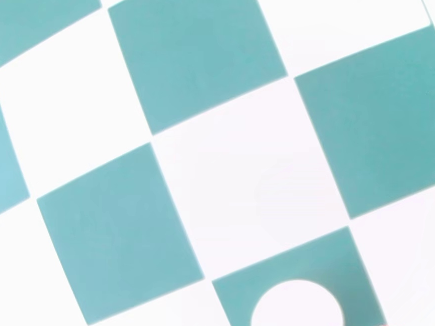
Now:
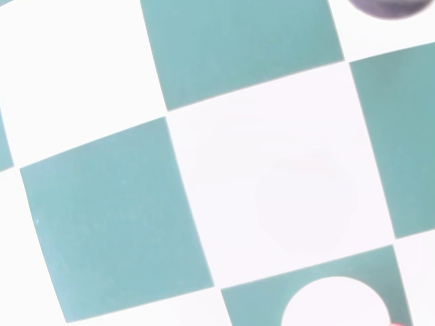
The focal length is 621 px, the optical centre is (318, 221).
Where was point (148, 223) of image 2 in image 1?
out of view
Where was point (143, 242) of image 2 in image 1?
out of view
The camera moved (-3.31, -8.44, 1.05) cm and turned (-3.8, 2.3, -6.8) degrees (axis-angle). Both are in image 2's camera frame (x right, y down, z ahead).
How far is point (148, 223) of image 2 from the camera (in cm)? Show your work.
In image 1: out of view, so can't triangulate
Depth by eye ≈ 12.3 cm
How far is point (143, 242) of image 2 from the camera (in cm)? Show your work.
In image 1: out of view, so can't triangulate
Depth by eye ≈ 12.4 cm
